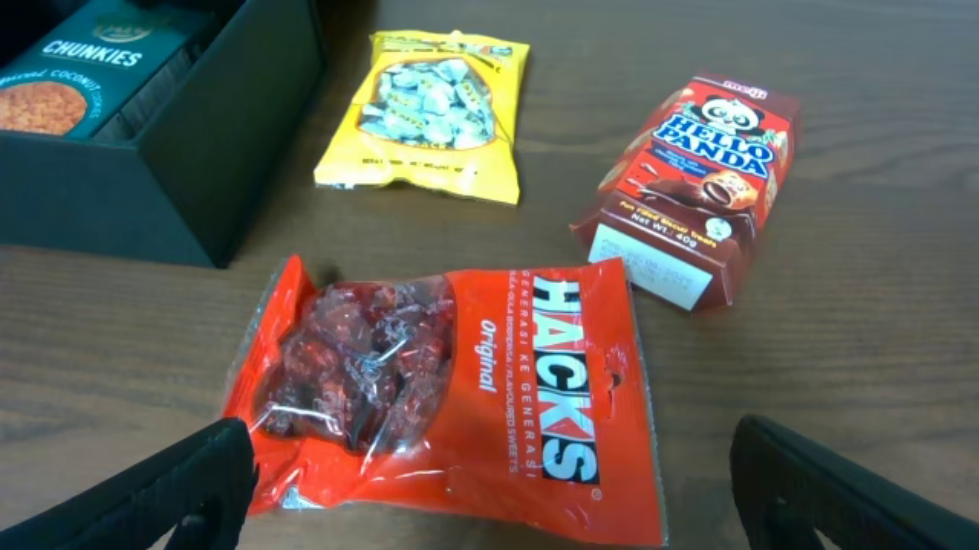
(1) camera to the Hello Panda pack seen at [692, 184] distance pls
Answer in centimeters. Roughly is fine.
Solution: roughly 23 centimeters
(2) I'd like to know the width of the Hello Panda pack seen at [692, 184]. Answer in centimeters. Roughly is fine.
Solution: roughly 8 centimeters
